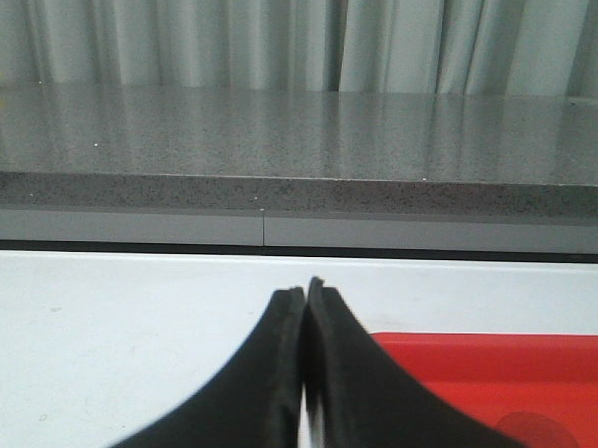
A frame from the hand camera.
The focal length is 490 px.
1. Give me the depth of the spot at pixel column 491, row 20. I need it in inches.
42 in.
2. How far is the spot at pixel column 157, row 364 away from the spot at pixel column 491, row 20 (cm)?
102 cm.
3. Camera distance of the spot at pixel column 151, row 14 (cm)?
108 cm.
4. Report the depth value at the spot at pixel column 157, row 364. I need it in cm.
40 cm.
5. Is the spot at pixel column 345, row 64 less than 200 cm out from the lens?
Yes.
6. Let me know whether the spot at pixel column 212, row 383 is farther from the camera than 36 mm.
Yes.
